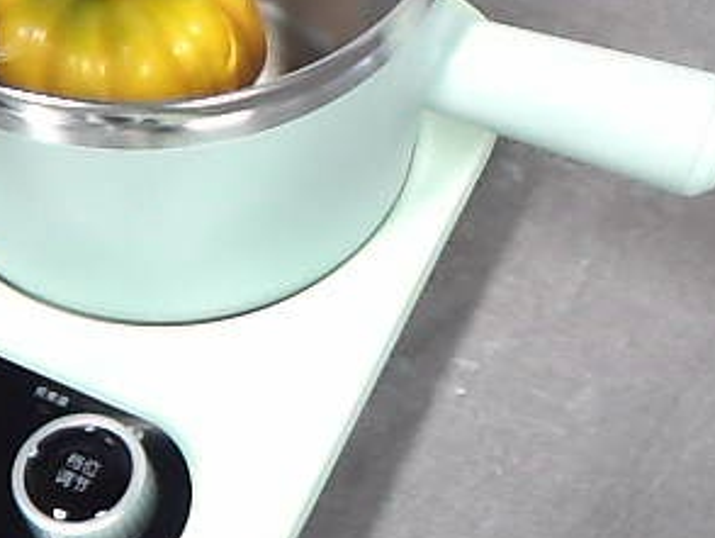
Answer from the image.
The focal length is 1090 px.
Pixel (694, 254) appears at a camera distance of 40.6 cm.
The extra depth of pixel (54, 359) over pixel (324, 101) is 5.1 cm.
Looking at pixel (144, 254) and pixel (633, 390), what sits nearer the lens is pixel (144, 254).
